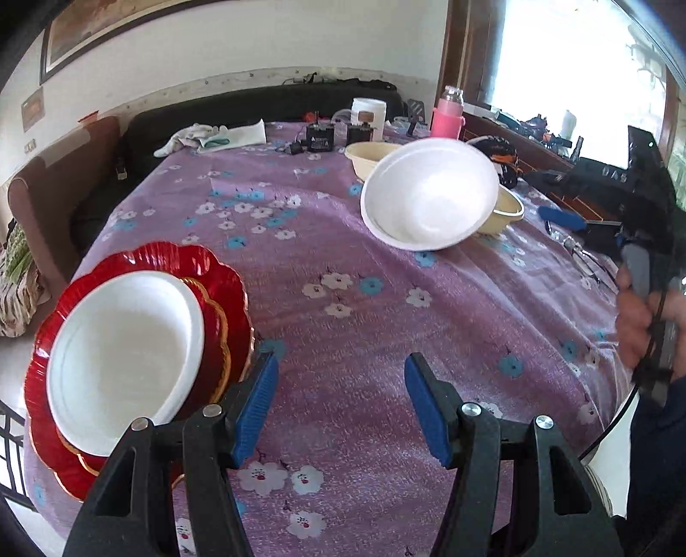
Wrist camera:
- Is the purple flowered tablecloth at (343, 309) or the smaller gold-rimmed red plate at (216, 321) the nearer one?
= smaller gold-rimmed red plate
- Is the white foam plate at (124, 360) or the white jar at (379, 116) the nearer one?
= white foam plate
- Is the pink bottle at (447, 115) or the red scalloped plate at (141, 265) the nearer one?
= red scalloped plate
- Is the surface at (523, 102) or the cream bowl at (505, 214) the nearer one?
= cream bowl at (505, 214)
